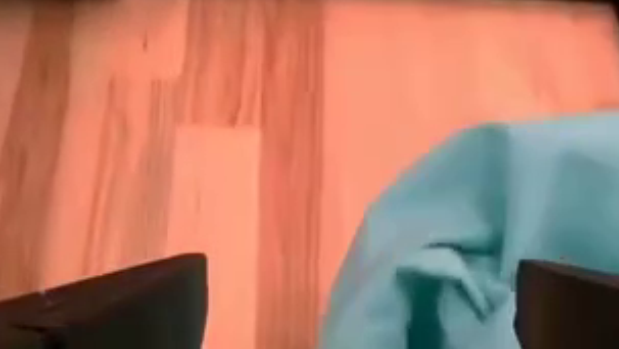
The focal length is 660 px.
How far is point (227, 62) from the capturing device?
377 millimetres

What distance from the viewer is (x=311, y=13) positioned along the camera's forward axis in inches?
15.80

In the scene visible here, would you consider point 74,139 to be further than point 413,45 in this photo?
No

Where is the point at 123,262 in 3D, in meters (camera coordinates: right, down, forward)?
(-0.089, 0.042, 0.314)

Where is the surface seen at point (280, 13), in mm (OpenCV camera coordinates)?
(-18, -98, 399)

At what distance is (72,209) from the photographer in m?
0.324

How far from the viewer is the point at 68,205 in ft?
1.065

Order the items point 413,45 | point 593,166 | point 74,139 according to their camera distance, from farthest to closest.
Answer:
point 413,45 → point 74,139 → point 593,166

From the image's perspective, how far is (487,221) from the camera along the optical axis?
209 mm

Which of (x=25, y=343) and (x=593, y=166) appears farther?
(x=593, y=166)

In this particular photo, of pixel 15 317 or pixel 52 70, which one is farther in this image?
pixel 52 70

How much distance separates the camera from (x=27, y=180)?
1.078 ft

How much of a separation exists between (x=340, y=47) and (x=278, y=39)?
0.037m

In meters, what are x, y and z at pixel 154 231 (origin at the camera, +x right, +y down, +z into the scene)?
(-0.077, 0.028, 0.324)

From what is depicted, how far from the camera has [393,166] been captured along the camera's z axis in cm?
35.8

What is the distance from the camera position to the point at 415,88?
1.259ft

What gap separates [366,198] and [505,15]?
166mm

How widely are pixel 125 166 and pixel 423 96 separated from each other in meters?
0.171

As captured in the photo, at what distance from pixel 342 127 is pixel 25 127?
16.8 centimetres

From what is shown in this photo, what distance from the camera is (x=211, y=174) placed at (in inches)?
13.48

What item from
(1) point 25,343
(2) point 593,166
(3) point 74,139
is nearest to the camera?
(1) point 25,343

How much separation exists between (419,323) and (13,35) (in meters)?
0.286

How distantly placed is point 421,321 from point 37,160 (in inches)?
8.71
